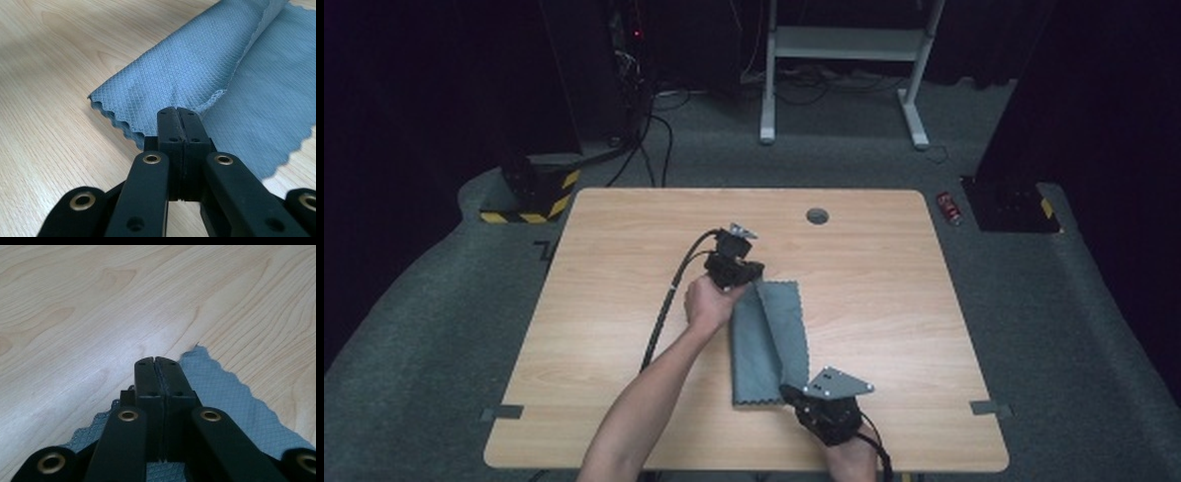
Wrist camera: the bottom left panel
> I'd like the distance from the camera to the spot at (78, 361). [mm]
~162mm
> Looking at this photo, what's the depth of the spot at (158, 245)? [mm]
~234mm
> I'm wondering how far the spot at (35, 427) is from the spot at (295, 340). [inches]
~8.4in
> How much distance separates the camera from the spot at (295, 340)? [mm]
~217mm
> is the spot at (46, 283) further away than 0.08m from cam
Yes
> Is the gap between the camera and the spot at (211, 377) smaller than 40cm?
Yes
